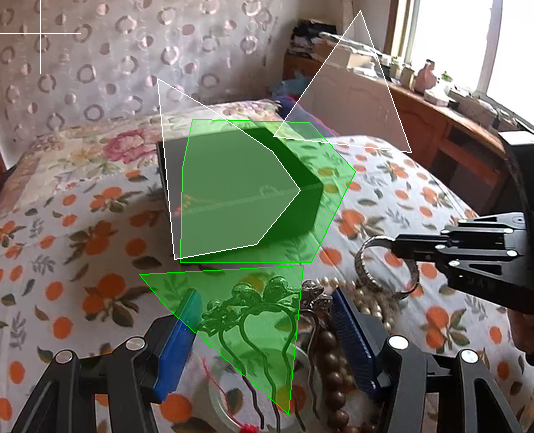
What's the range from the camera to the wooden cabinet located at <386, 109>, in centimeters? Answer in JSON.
{"result_cm": 130.2}
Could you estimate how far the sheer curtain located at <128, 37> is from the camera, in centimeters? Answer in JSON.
{"result_cm": 130.2}
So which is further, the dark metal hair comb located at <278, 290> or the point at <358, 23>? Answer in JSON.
{"result": "point at <358, 23>"}
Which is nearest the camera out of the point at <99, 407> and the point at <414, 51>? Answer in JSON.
{"result": "point at <99, 407>"}
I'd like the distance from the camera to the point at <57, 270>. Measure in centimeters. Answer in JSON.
{"result_cm": 18.3}
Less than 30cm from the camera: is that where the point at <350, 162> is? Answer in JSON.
{"result": false}
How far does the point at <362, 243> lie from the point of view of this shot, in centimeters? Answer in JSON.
{"result_cm": 24.3}
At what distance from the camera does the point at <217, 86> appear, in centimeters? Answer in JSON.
{"result_cm": 187.3}
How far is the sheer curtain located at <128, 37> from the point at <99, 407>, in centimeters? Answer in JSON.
{"result_cm": 201.8}
